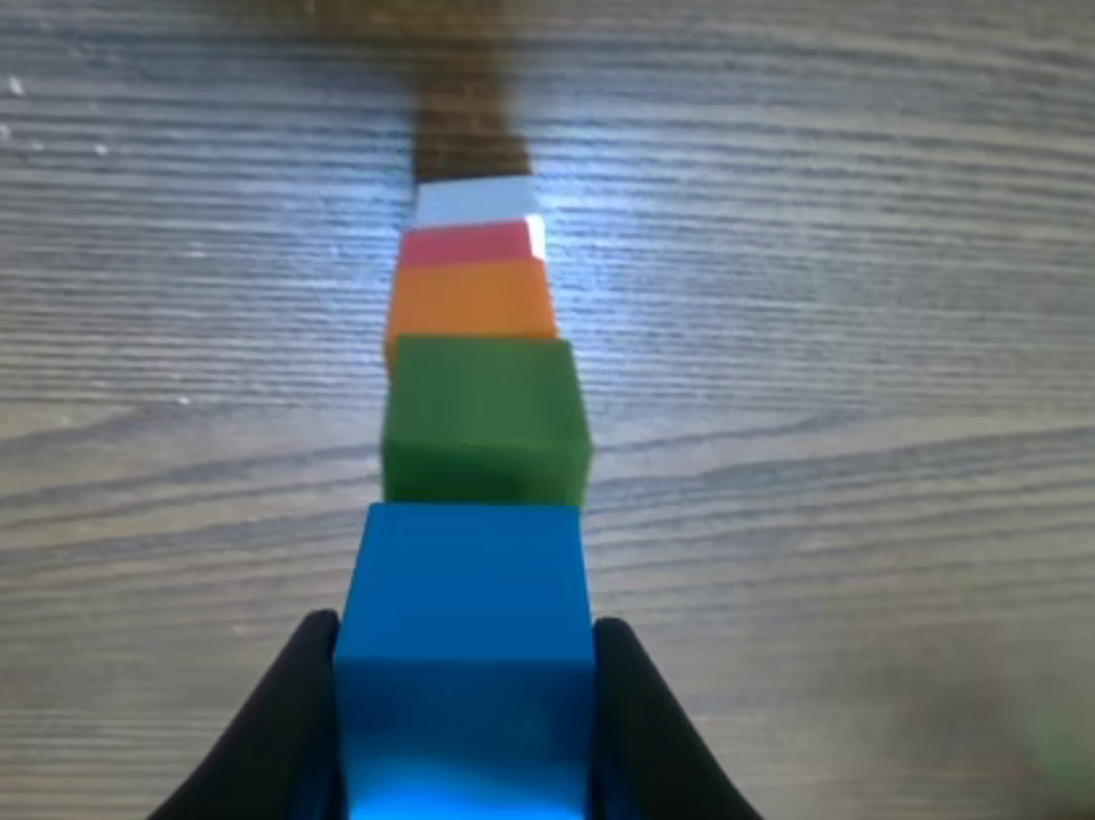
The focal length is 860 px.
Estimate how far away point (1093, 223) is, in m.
0.201
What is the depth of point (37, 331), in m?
0.210
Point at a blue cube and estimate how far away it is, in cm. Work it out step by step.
Pixel: (467, 622)
Edges: (336, 668), (593, 668)
Apparent size = 593 - 336 = 257 px
Real size ≈ 2.3 cm
Distance from the camera = focal length × real size / apparent size = 860 × 2.3 / 257 = 7.7 cm
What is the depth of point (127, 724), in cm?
28.7
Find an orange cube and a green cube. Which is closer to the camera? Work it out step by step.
Orange cube: pixel (485, 299), depth ≈ 13.5 cm
Green cube: pixel (485, 425), depth ≈ 10.6 cm
Compare the depths: 10.6 < 13.5
Closer: green cube
